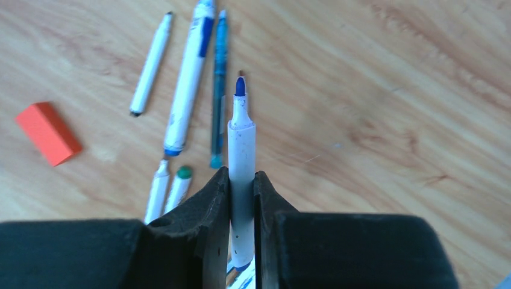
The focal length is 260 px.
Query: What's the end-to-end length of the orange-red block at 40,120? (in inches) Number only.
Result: 2.0
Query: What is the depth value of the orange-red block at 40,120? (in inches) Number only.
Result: 8.3
